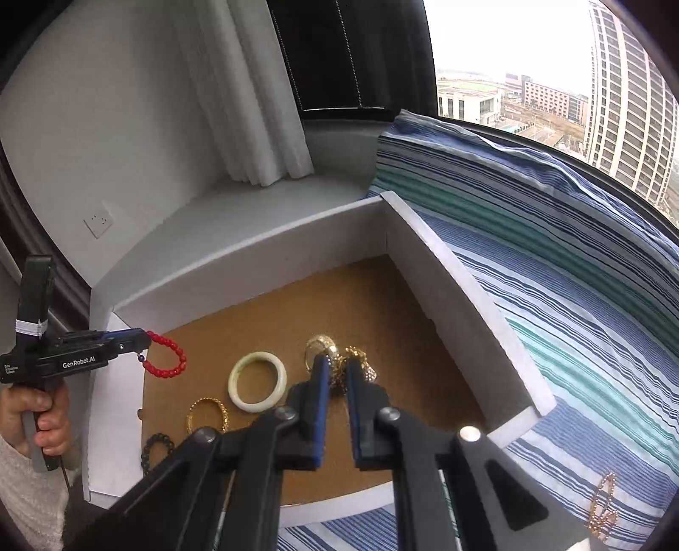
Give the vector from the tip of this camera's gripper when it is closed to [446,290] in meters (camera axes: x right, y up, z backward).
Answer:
(0.108, 0.038, -0.113)

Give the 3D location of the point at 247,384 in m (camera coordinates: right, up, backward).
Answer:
(-0.112, -0.116, -0.302)

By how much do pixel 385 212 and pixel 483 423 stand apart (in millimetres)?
286

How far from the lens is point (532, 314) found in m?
0.278

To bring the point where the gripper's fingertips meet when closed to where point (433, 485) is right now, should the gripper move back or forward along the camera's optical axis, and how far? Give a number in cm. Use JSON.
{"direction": "back", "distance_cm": 8.4}

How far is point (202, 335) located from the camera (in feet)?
1.202

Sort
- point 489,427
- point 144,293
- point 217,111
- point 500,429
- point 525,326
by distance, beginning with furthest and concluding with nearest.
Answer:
point 217,111
point 144,293
point 525,326
point 489,427
point 500,429

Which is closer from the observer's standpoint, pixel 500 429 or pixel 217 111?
pixel 500 429

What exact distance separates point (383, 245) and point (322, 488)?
1.091 feet

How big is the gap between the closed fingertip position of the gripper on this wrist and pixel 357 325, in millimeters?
199

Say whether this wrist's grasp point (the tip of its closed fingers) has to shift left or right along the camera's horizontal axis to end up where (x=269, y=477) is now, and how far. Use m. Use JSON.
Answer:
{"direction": "left", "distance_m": 0.017}

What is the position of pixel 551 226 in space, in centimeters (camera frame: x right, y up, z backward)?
(33.9, 10.3, -29.7)

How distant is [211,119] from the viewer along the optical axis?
1.948 ft

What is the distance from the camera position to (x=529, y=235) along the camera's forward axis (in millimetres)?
332

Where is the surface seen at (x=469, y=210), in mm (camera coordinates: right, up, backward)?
(234, 143, -398)

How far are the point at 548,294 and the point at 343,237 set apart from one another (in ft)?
1.044

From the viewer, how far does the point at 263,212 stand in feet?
1.904

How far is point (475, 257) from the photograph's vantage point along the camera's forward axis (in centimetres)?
36.0

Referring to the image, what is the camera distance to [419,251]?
0.278 m

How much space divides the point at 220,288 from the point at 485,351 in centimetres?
34.4

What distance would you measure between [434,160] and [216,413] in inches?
20.60

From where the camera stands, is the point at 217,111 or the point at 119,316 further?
the point at 217,111

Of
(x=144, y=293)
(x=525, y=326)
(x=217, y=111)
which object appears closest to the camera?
(x=525, y=326)

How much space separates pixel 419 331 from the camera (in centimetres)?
30.4

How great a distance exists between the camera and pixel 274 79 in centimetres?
44.8

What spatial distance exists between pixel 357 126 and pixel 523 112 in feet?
1.284

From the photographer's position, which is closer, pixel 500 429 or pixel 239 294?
pixel 500 429
